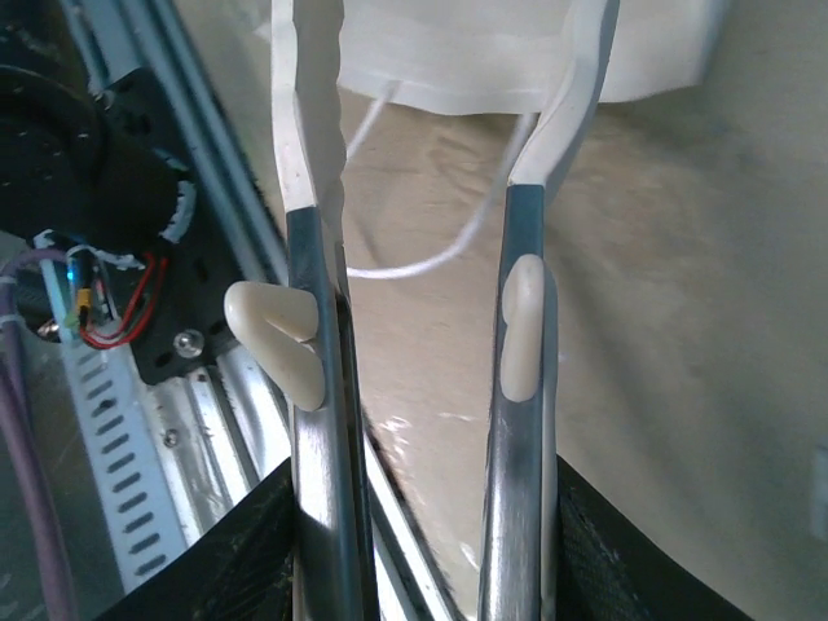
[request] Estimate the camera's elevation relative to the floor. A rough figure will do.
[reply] 236mm.
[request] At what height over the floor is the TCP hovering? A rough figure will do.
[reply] 138mm.
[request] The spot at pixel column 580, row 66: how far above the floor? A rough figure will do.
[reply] 147mm.
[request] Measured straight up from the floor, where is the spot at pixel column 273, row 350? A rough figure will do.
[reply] 166mm.
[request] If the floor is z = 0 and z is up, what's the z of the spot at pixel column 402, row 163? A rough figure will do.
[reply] 0mm.
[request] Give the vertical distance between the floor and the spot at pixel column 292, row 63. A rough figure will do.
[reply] 158mm.
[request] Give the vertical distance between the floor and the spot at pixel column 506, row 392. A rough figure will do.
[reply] 156mm.
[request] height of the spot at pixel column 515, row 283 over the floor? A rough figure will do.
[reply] 158mm.
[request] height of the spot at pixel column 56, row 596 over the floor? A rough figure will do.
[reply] 0mm.
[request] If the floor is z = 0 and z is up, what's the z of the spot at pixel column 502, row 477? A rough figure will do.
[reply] 156mm.
